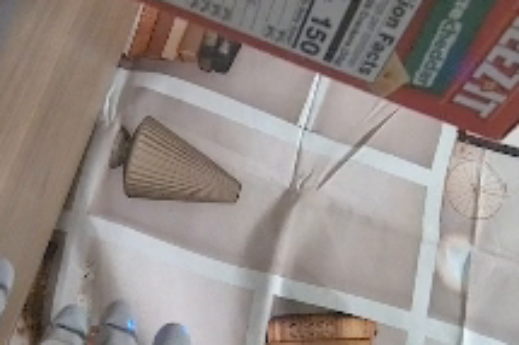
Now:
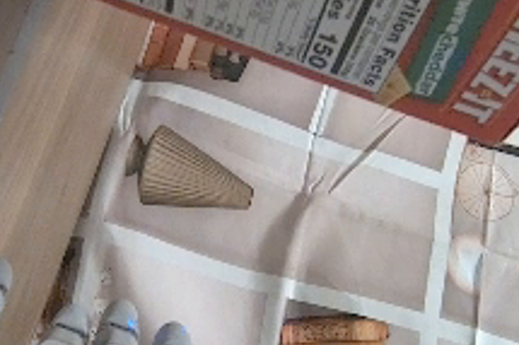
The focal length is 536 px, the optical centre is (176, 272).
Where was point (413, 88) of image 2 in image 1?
[412, 77]
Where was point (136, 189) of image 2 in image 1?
[121, 182]
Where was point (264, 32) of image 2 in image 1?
[253, 14]
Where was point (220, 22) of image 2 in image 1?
[206, 3]
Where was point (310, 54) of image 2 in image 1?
[301, 39]
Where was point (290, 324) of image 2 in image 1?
[277, 321]
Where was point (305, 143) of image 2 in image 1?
[294, 137]
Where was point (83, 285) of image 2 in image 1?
[65, 280]
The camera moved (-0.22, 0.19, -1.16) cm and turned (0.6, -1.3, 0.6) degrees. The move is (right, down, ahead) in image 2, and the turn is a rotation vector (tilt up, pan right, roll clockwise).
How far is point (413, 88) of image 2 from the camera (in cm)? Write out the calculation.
In image 1: (412, 77)
Lens distortion: small, but non-square pixels can throw off triangulation
Depth by eye ≈ 15.6 cm
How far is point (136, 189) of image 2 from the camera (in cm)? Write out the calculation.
In image 1: (121, 182)
Lens distortion: small, but non-square pixels can throw off triangulation
Depth by eye ≈ 53.3 cm
